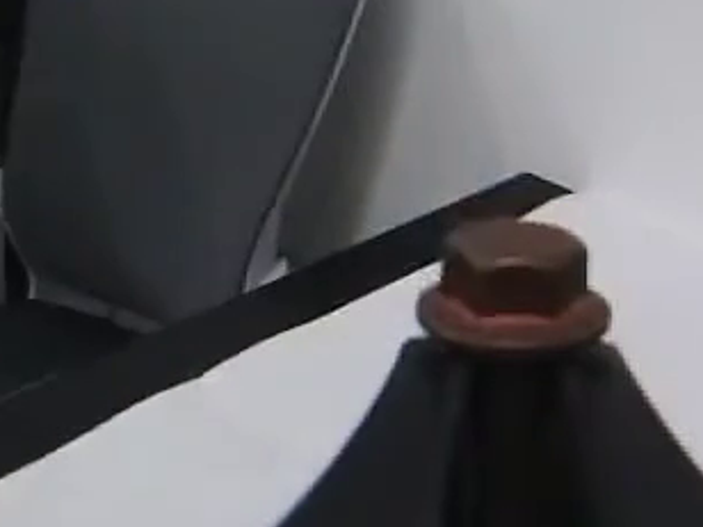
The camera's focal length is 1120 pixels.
Q: Camera distance of point (117, 482) in centimetres?
A: 60.8
Q: When you look at this photo, can you tell me which of the two, the rust-red bolt located at (512, 286) or point (571, 67), is positioned farther away from the camera that took it?
A: point (571, 67)
Q: Given point (628, 500) and point (23, 306), return the one closer to the camera.
A: point (628, 500)
Q: Which is farther out, point (149, 62) or point (327, 35)?
A: point (149, 62)
Q: Any idea how far point (117, 482) is from the rust-red bolt located at (512, 286) in centimetres?
A: 52.7
Q: How far off is point (3, 373) from whoever took this picture in centimetres?
A: 122.1
